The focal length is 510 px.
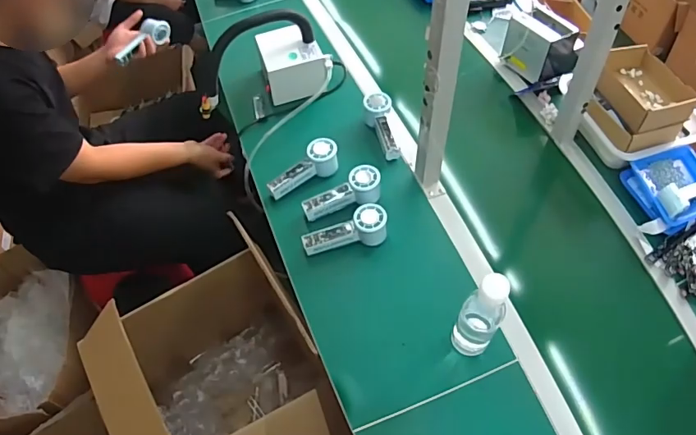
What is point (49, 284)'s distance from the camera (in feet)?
4.83

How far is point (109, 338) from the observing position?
930 millimetres

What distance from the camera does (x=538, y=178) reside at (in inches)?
49.65

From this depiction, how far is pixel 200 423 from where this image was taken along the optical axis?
1247mm

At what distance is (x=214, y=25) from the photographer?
1.40m

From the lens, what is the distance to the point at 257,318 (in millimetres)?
1423

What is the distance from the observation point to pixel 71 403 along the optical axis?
3.713 ft

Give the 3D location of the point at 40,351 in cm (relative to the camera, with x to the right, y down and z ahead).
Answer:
(-96.8, 38.4, 131.7)

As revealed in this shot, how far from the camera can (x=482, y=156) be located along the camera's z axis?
1593 millimetres

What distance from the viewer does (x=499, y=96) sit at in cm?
126.8
